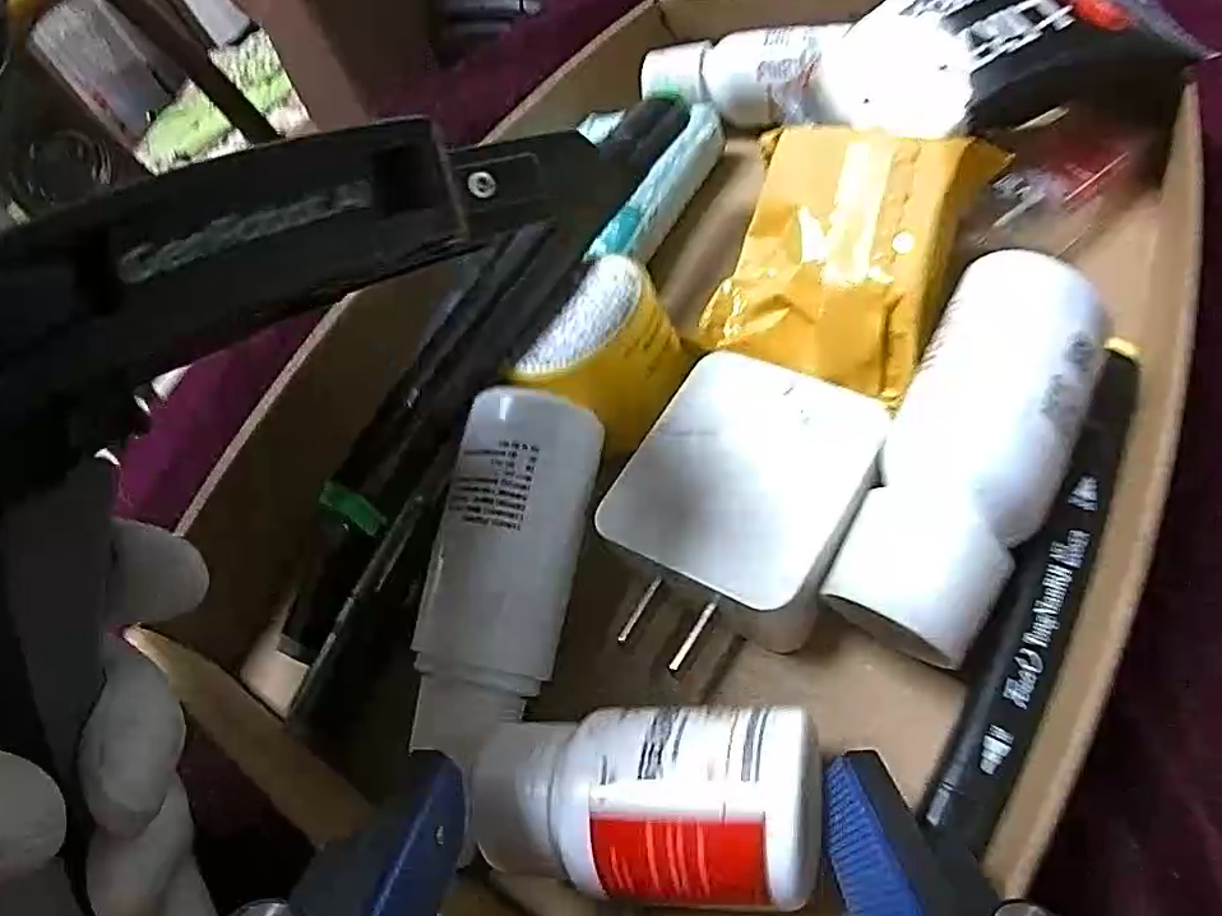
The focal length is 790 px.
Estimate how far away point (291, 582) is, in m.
0.21
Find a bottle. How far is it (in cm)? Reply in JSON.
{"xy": [695, 808], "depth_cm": 11.6}
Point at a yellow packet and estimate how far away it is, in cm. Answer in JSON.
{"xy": [838, 290], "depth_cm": 15.3}
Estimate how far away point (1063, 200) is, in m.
0.17
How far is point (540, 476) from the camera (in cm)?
15.1
